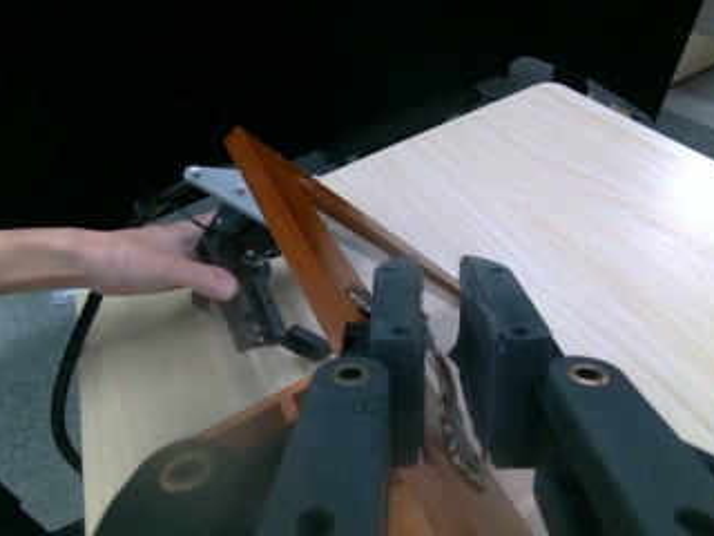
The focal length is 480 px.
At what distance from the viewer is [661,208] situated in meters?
0.409

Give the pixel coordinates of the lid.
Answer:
(297,240)

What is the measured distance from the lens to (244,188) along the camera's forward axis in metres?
0.311

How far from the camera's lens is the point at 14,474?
1.137m

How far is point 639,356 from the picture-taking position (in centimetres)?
31.9

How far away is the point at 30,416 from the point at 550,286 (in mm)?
1336

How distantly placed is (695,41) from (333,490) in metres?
2.089

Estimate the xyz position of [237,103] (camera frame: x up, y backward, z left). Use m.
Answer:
(0.363, -1.084, 0.262)

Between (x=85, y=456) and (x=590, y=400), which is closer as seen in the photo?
(x=590, y=400)

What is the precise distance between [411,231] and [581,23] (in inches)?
50.98

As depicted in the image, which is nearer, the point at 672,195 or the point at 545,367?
the point at 545,367

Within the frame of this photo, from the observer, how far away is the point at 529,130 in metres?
0.536

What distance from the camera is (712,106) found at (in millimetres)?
1576

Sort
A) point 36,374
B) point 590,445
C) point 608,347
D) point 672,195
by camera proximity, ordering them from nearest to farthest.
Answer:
1. point 590,445
2. point 608,347
3. point 672,195
4. point 36,374

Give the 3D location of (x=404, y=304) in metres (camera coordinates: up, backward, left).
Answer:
(-0.007, -0.087, -0.009)

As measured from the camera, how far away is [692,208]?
402 millimetres

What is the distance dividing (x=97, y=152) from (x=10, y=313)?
2.733 feet

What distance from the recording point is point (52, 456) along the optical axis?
1144mm
